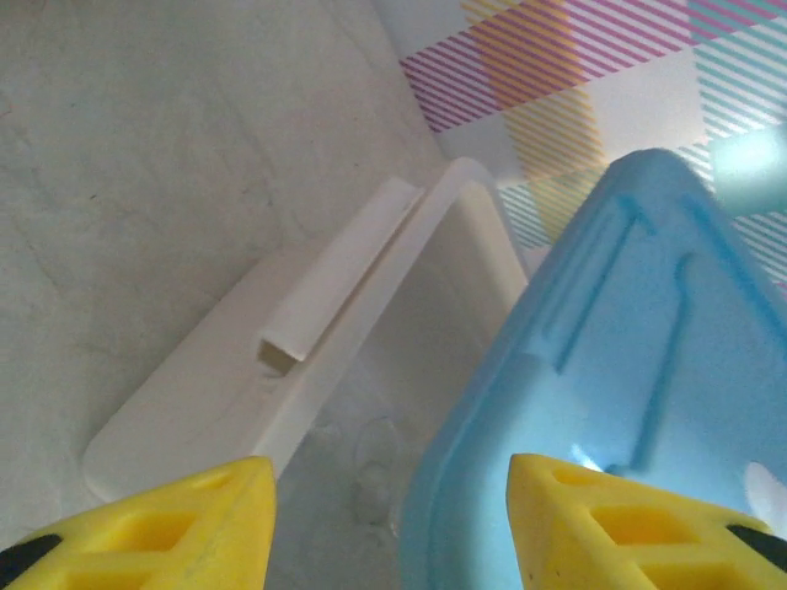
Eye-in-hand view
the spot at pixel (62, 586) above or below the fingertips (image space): Below.
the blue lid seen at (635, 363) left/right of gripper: Right.
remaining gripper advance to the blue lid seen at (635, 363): 0.07 meters.
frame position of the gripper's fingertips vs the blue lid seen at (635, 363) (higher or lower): Lower.
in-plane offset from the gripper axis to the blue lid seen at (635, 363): Right 0.08 meters, down 0.02 meters.
